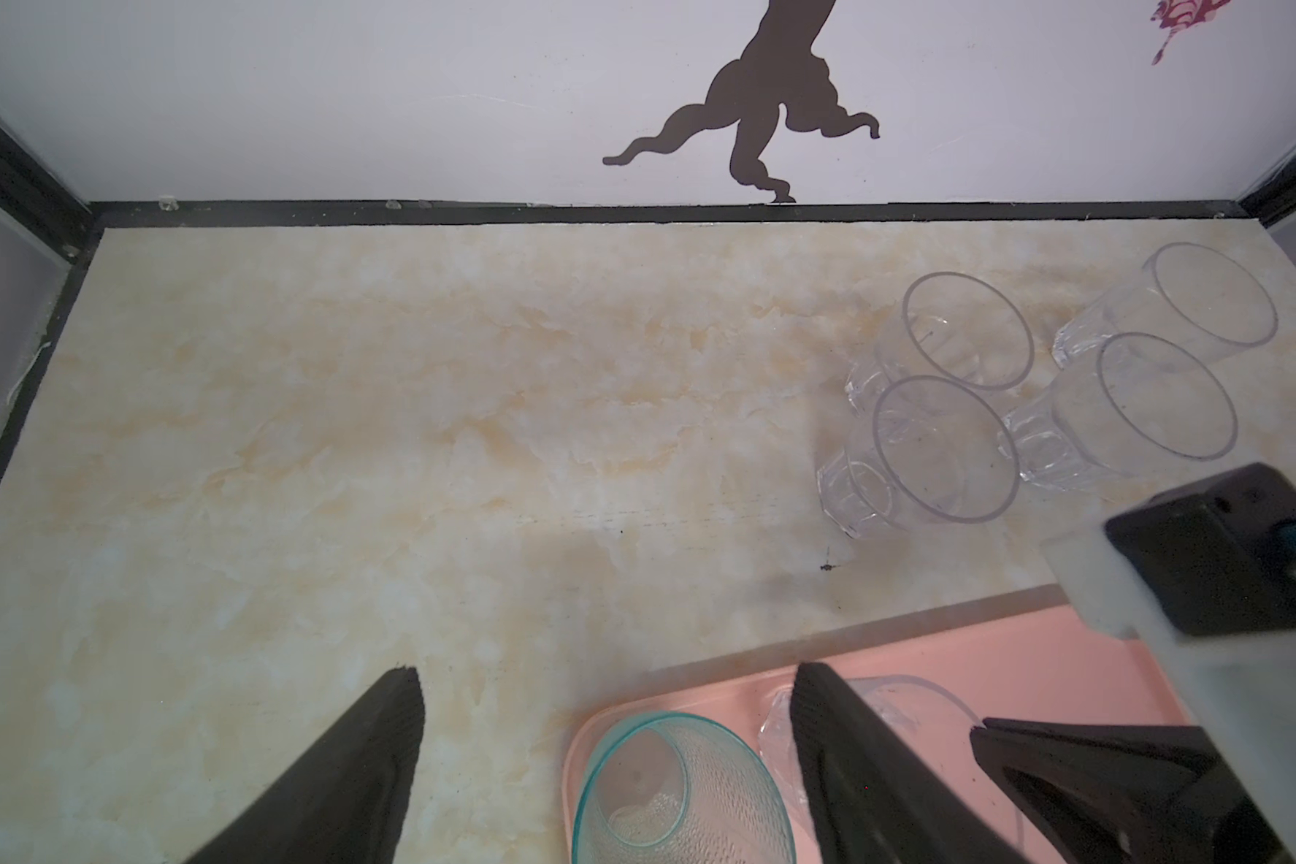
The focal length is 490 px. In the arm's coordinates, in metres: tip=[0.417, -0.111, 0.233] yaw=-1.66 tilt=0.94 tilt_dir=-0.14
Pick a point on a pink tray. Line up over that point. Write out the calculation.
Pink tray: pixel (1030, 667)
Going straight down, the gripper lands at: (575, 690)
Offset right in the picture ≈ 0.290 m
Offset up in the picture ≈ 0.008 m
Picture right, in the arm's axes = (cos(yaw), sin(yaw)) = (cos(-1.66), sin(-1.66)) = (-0.089, -0.996)
Picture up, in the arm's axes = (-sin(yaw), cos(yaw)) = (0.996, -0.089)
Move = offset right × picture right + offset up × picture up = 0.290 × (-0.089, -0.996) + 0.008 × (0.996, -0.089) = (-0.018, -0.290) m
New position = tip + move = (0.417, -0.111) + (-0.018, -0.290) = (0.399, -0.401) m
Distance to move = √((-0.018)² + (-0.290)²) = 0.291 m
Lined up before moving (within 0.02 m)? 0.291 ≥ 0.02, so no
